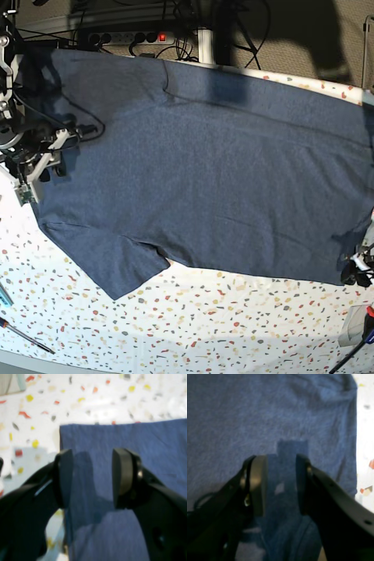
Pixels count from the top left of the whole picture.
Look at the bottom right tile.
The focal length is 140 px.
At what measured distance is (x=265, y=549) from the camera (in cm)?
16.5

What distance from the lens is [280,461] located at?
0.591 feet

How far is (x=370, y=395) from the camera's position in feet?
0.707

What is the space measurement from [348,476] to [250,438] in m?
0.137

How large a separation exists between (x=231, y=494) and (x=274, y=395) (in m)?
0.158

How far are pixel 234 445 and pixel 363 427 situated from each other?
18.3 centimetres

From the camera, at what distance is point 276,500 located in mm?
173

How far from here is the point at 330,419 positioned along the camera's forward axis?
192 millimetres

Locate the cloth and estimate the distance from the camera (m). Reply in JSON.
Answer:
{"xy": [191, 425], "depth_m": 0.167}

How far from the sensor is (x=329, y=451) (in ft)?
0.615

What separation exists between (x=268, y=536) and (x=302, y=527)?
42mm

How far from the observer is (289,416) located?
186 millimetres

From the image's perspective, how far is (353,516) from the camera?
5.6cm

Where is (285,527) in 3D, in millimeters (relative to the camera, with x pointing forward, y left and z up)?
(170, -6, -72)

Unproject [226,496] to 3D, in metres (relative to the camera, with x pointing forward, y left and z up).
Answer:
(0.072, 0.027, -0.015)
